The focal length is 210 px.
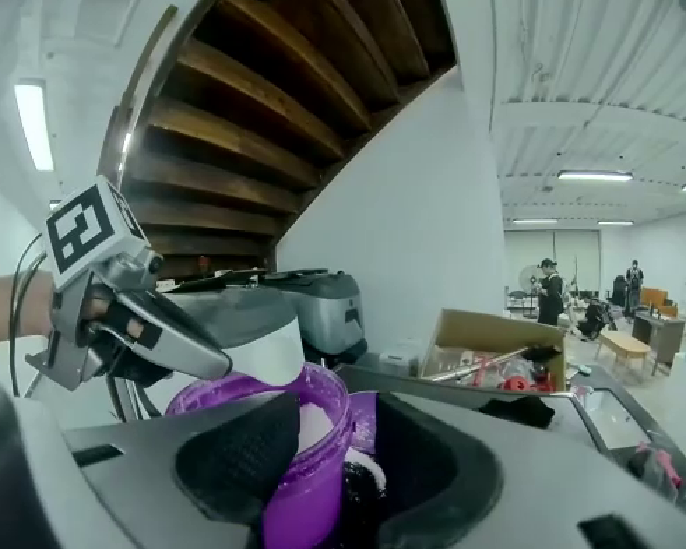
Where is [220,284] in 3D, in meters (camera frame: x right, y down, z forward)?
(-0.365, 0.025, 0.571)

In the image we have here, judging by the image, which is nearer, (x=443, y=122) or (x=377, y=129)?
(x=443, y=122)

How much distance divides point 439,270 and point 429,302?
8.31 inches

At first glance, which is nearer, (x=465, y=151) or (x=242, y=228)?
(x=465, y=151)

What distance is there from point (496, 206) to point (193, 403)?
1708 mm

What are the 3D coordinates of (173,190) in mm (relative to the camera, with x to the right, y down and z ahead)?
(-932, -485, 950)

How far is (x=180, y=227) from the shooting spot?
113.2cm

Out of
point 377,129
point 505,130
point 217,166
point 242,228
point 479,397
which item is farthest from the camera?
point 505,130

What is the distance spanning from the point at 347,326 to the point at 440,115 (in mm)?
1482

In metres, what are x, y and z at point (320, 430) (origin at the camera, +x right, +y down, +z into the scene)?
(-0.024, 0.174, 0.199)

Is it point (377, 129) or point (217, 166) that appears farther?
point (377, 129)

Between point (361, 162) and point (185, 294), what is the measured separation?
1.380 meters

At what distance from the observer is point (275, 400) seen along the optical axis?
77 mm

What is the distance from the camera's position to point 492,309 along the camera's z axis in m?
1.222

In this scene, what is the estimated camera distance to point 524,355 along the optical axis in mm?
685

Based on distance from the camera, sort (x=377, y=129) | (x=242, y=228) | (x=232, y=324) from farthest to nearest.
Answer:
1. (x=242, y=228)
2. (x=377, y=129)
3. (x=232, y=324)

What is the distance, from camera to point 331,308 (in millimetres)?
1072

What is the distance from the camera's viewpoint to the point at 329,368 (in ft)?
3.415

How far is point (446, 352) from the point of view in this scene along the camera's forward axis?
854mm

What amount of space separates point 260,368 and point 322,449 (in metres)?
0.089

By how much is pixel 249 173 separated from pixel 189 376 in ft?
4.161

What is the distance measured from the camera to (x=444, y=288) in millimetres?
1250

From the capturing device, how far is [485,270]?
1.191m
